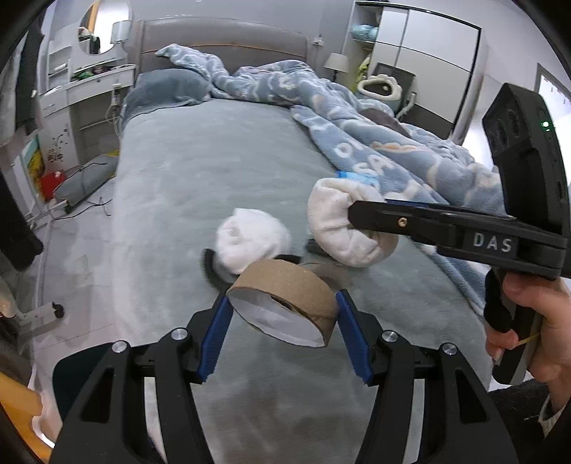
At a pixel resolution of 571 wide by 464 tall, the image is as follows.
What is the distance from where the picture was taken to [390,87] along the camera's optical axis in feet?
4.61

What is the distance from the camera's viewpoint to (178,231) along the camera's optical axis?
0.23 m

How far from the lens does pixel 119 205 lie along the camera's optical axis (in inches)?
10.51

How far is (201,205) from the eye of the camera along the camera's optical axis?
0.27 meters

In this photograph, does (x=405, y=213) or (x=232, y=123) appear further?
(x=232, y=123)

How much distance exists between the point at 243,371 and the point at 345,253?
0.11 m

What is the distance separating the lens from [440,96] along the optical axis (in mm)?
1260

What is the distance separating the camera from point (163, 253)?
0.20 metres

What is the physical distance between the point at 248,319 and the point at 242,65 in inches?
72.01

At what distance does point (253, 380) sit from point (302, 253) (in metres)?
0.14

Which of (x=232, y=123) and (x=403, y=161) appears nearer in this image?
(x=403, y=161)

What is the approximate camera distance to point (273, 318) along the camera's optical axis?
4.39 inches

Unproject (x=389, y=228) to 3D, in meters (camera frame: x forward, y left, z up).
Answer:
(0.117, -0.061, 0.005)

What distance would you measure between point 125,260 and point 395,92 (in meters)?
2.04

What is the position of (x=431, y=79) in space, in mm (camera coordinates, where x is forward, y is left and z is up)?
(1241, -1325, 1406)

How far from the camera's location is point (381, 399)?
4.3 cm

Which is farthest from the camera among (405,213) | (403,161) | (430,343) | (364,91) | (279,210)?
(364,91)

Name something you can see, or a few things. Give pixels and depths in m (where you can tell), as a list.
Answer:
- brown cardboard tape ring (286,289)
- grey bed (214,171): 0.330 m
- white rolled cloth (343,228): 0.140 m
